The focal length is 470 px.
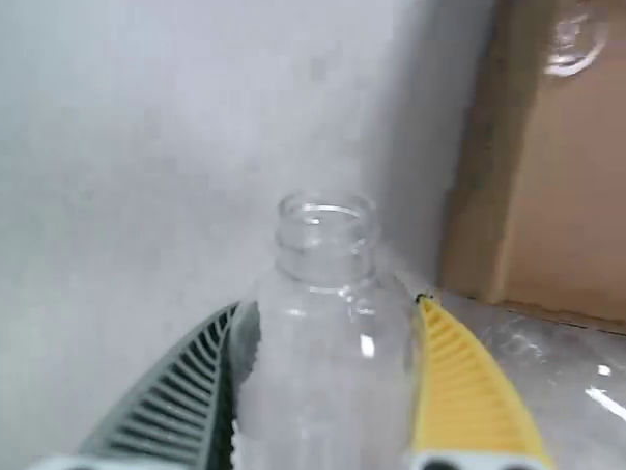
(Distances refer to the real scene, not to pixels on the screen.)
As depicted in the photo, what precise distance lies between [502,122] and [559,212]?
62mm

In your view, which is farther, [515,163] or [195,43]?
[195,43]

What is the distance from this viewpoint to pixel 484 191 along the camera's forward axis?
17.0 centimetres

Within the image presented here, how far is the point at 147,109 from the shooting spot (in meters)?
0.195

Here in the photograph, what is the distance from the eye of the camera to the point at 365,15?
0.666 feet

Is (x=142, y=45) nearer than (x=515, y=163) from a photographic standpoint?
No

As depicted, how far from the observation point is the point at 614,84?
8.42 inches

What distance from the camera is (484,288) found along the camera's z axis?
0.152 metres

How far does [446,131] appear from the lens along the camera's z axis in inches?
8.00

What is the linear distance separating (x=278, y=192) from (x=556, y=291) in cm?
12.8

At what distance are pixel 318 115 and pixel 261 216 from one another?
0.162ft

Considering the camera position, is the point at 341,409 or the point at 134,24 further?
the point at 134,24

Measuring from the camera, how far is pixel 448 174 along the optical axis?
0.664ft

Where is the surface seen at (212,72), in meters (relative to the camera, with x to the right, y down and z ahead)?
(-0.042, -0.068, 0.198)

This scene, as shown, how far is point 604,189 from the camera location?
8.28 inches

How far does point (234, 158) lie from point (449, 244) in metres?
0.096

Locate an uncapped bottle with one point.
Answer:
[324,272]

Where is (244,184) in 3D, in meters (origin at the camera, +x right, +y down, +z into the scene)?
(-0.029, -0.021, 0.196)
